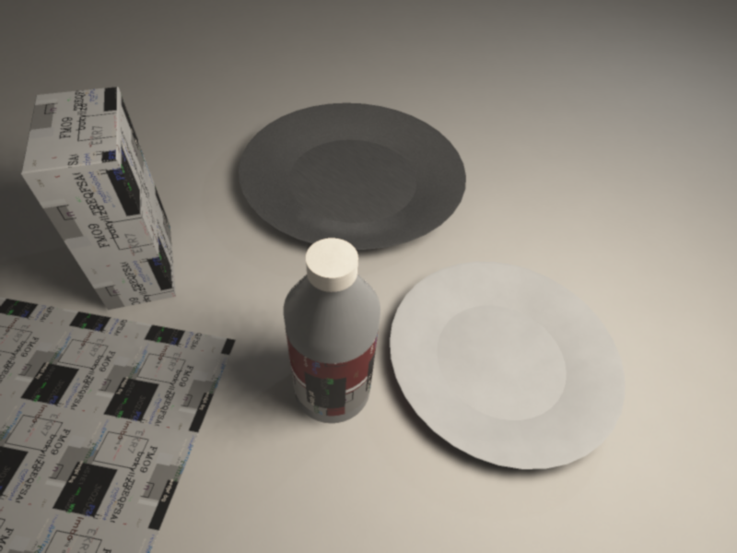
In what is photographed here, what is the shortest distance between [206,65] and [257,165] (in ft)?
0.883

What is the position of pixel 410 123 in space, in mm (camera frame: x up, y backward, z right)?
(197, -619, 54)

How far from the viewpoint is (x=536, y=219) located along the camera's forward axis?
54.7 centimetres

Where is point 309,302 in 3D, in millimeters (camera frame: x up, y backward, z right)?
(-16, -289, -36)

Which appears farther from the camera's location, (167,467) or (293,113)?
(293,113)

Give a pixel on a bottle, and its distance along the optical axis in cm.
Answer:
(332,333), 29.2 cm

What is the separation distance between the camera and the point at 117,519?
0.335 metres

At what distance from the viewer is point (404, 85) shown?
2.337 ft

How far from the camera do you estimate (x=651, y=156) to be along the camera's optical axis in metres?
0.636

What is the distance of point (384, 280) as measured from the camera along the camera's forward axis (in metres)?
0.480

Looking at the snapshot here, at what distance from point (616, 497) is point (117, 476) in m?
0.370

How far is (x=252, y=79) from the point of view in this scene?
0.699 metres

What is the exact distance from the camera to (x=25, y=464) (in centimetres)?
35.3

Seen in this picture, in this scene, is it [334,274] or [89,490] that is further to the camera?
[89,490]

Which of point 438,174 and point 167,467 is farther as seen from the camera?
point 438,174

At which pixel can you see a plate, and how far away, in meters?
(352, 175), 0.571 meters

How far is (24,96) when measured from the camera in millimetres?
641

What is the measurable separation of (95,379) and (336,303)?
0.804 feet

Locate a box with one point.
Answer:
[100,194]

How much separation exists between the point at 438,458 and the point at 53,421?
0.981 feet
